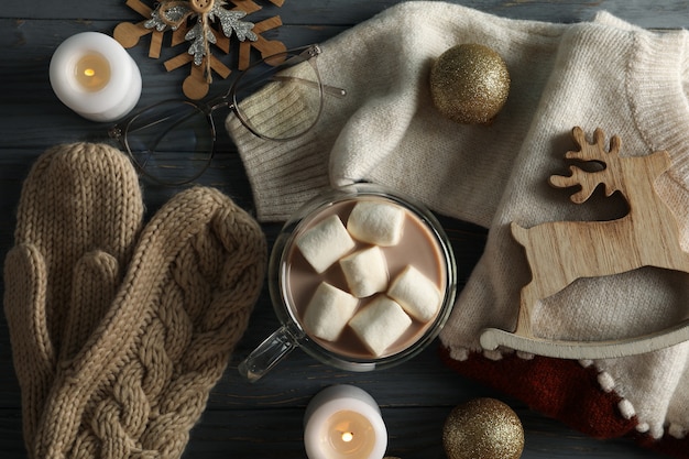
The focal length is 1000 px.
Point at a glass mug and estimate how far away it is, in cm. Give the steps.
Position in the image: (305, 282)
Endpoints: (239, 365), (439, 225)
Apparent size = √((439 - 239)² + (365 - 225)²) = 244 px
Actual size ≈ 14.2 cm
Distance = focal length × actual size / apparent size = 1000 × 14.2 / 244 = 58.2 cm
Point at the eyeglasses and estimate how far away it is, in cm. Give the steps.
Position in the image: (249, 100)
Endpoints: (130, 155), (343, 89)
Apparent size = √((343 - 130)² + (155 - 89)²) = 223 px
Actual size ≈ 13.8 cm
Distance = focal length × actual size / apparent size = 1000 × 13.8 / 223 = 61.9 cm
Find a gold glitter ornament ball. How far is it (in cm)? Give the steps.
Position in the image: (469, 84)
Endpoints: (461, 44), (479, 123)
Apparent size = √((479 - 461)² + (123 - 44)²) = 81 px
Actual size ≈ 4.6 cm
Distance = focal length × actual size / apparent size = 1000 × 4.6 / 81 = 56.8 cm
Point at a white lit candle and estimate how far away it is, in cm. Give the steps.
Position in the image: (95, 76)
Endpoints: (59, 45), (132, 108)
Apparent size = √((132 - 59)² + (108 - 45)²) = 96 px
Actual size ≈ 5.6 cm
Distance = focal length × actual size / apparent size = 1000 × 5.6 / 96 = 58.3 cm
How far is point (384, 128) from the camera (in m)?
0.60
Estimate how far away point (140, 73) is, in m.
0.62
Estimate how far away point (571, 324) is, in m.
0.60
